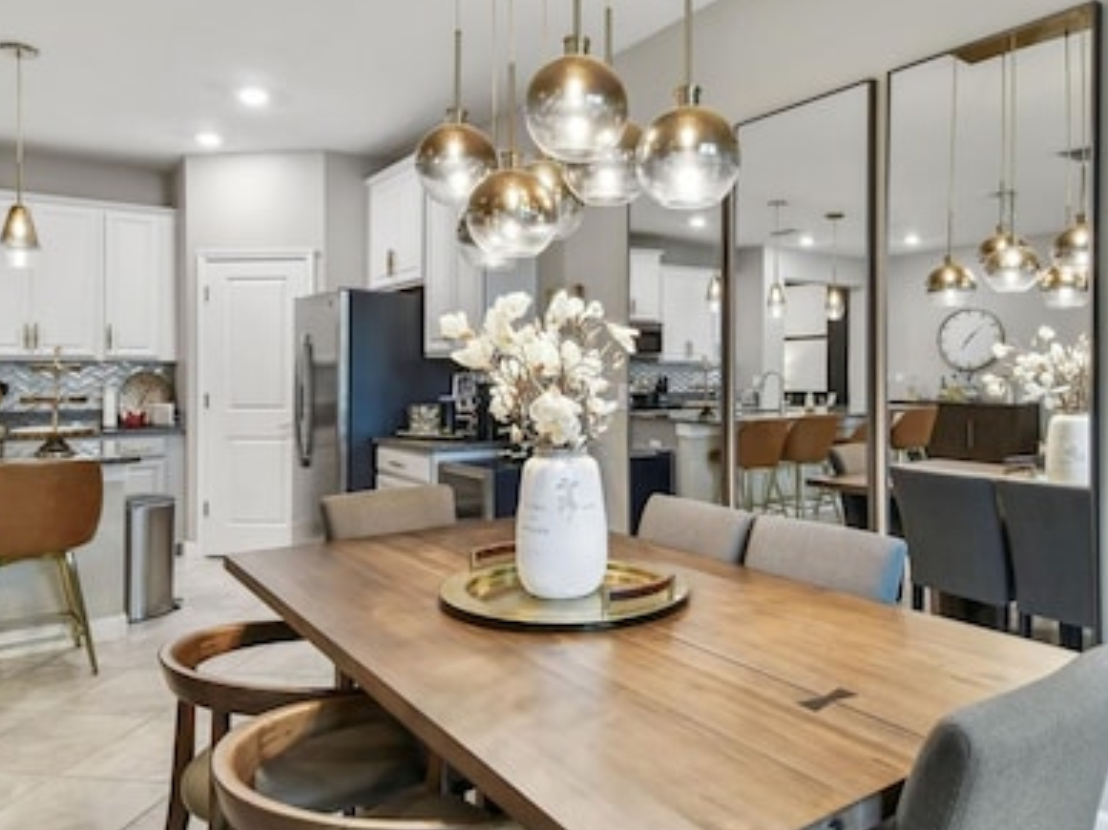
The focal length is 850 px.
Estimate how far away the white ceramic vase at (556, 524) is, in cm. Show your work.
Endpoints: (562, 451), (562, 600)
True span ≈ 31.1 cm
Span in the image = 600 - 451 = 149 px
Distance from the camera = focal length * true span / span in the image = 850 * 31.1 / 149 = 177.4 cm
